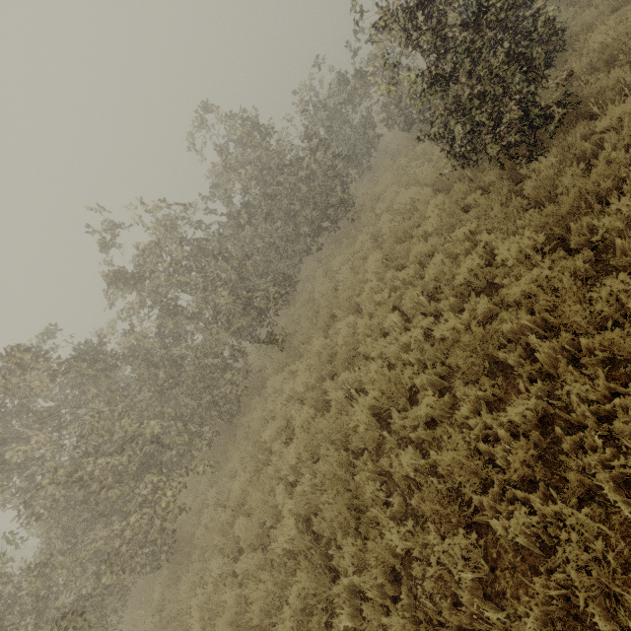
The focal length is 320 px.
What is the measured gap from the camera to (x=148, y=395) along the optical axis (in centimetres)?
906

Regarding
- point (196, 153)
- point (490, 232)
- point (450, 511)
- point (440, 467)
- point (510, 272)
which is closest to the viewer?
point (450, 511)

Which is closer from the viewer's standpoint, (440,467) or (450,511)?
(450,511)

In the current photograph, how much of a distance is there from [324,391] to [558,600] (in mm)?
5780

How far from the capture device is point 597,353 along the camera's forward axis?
11.3 ft

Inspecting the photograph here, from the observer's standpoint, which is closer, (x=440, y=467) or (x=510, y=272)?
(x=440, y=467)

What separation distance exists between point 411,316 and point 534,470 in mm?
3864

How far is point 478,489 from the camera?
12.6ft

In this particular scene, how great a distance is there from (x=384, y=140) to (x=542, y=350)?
17.7m

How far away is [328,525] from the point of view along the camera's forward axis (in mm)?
5266

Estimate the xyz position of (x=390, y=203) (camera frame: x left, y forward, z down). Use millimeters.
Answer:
(-2716, 11359, -4029)

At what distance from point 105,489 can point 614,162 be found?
442 inches

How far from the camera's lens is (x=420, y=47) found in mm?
5496

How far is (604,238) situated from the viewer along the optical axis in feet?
15.1

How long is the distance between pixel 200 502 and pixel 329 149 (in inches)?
494

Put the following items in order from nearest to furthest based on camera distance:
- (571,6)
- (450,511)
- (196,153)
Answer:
1. (450,511)
2. (571,6)
3. (196,153)

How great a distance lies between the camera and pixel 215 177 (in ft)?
42.1

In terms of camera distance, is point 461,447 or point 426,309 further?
point 426,309

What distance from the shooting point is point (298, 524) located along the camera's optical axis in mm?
5875

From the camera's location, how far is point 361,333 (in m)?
7.42

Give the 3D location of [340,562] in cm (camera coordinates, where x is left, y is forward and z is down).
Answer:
(-35, 441, 345)

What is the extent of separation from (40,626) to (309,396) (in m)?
6.71

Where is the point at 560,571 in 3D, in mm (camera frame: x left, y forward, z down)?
(-2228, 2869, 2327)
